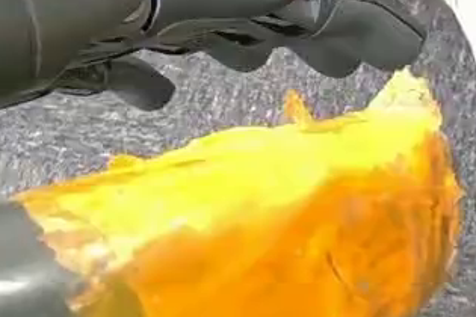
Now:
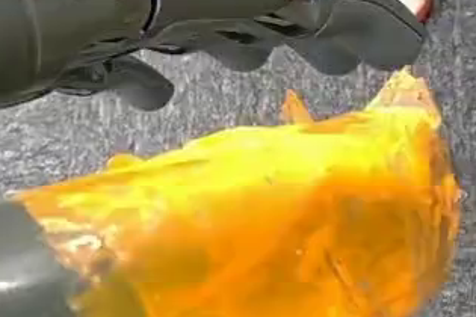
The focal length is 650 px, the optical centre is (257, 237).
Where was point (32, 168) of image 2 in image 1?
[134, 137]
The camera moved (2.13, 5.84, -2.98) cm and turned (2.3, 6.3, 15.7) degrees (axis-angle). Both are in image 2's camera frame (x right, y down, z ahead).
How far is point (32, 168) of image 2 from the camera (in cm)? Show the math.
Match in image 1: (134, 137)
Lens distortion: small
Without the rotation = (134, 137) rotated by (-2.3, -6.3, -15.7) degrees = (40, 208)
Parallax in y = 208 − 168 = 40 px
Pixels from centre = 208 − 237 = -29 px
Depth = (focal length × move down − pixels from centre × move ahead) / parallax = (650 × 5.84 − (-29) × (-2.98)) / 40 = (3796 − 86.42) / 40 = 3709.58 / 40 = 92.7 cm
